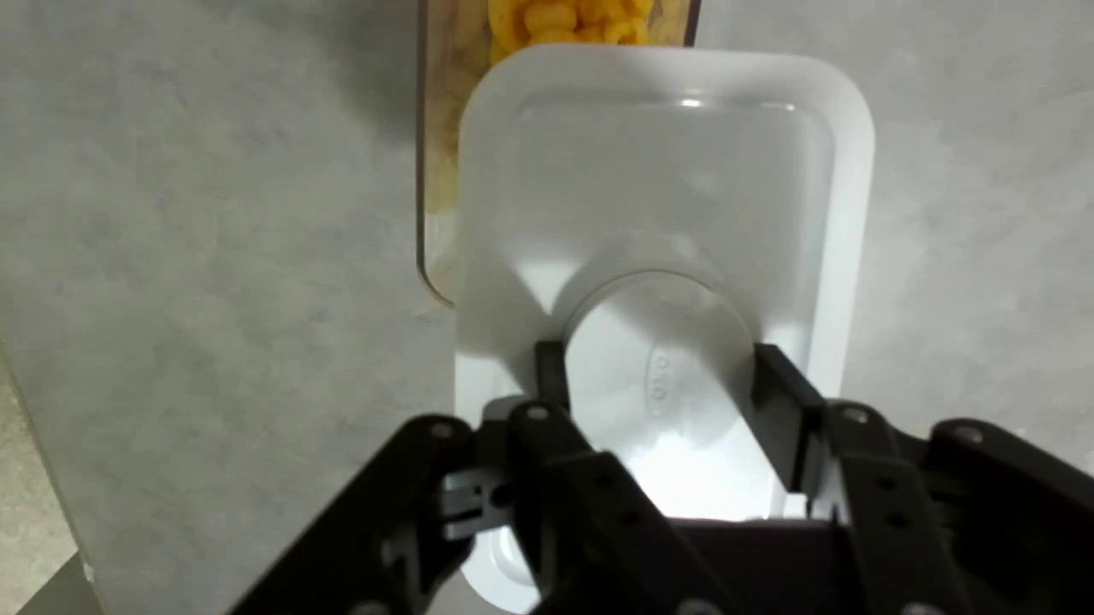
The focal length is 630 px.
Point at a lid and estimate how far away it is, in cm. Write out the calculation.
Position in the image: (667, 163)
Edge pixels: (466, 267), (853, 295)
Apparent span = √((853 - 466)² + (295 - 267)²) = 388 px
Real span ≈ 10.5 cm
Distance = focal length · real span / apparent span = 630 · 10.5 / 388 = 17.0 cm
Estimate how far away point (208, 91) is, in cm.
40.8
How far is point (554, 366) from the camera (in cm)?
14.6
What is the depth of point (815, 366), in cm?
17.5
